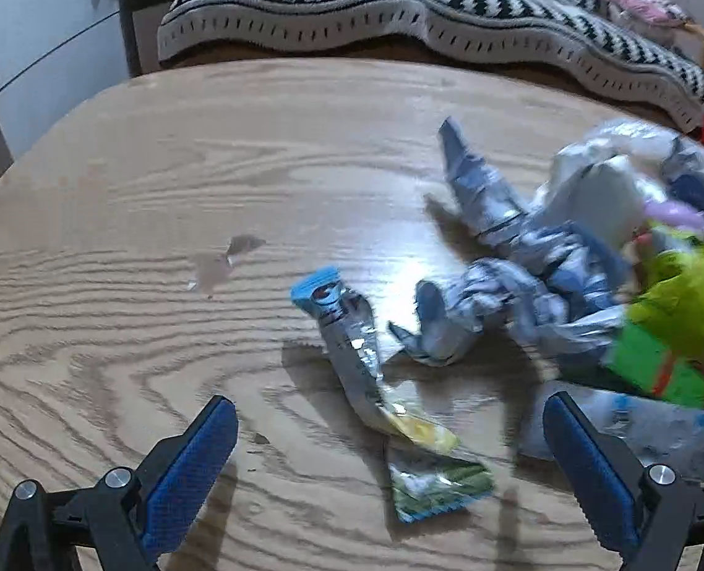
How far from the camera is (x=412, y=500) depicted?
107 millimetres

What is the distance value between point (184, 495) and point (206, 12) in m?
1.001

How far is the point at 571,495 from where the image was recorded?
11.3cm

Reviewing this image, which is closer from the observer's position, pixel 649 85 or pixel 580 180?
pixel 580 180

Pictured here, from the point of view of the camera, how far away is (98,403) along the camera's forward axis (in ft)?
0.432

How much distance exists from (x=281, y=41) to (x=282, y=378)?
89.7cm

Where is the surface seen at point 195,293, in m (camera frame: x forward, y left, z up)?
(0.168, 0.073, -0.004)

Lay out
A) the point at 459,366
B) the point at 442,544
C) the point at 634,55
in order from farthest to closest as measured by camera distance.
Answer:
the point at 634,55, the point at 459,366, the point at 442,544

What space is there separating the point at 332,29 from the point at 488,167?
2.608 feet

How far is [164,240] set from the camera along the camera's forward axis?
0.188 m

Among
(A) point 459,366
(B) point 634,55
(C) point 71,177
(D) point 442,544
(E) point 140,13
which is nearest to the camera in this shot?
(D) point 442,544

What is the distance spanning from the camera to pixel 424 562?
0.102 m

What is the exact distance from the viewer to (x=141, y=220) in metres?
0.198

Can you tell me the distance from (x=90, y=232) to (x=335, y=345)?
17.8cm

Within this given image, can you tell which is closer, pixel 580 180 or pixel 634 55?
pixel 580 180

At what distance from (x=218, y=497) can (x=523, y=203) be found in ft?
0.603

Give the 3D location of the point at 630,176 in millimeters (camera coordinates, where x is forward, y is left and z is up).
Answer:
(160, -149, 61)

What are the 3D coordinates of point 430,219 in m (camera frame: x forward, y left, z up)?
(0.202, -0.042, 0.036)

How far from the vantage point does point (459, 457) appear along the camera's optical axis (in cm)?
11.2

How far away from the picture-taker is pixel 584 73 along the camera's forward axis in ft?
2.473

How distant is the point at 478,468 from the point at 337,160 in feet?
0.631

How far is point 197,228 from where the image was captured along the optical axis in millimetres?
194

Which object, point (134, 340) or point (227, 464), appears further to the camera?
point (134, 340)
